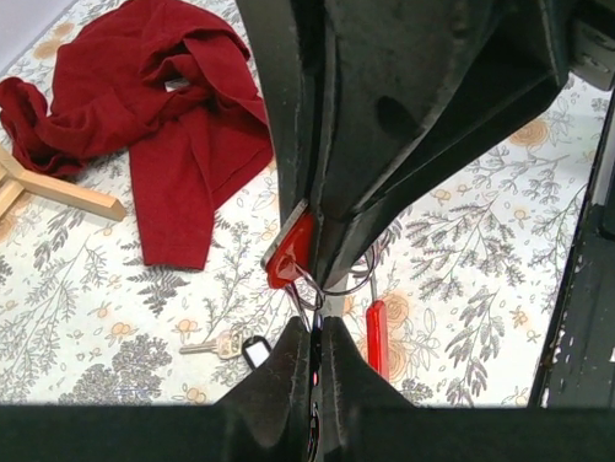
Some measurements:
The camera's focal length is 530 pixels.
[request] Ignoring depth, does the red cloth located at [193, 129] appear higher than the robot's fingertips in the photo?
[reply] yes
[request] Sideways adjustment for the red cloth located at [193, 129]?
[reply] left: 13.5cm
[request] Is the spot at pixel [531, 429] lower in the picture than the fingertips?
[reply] yes
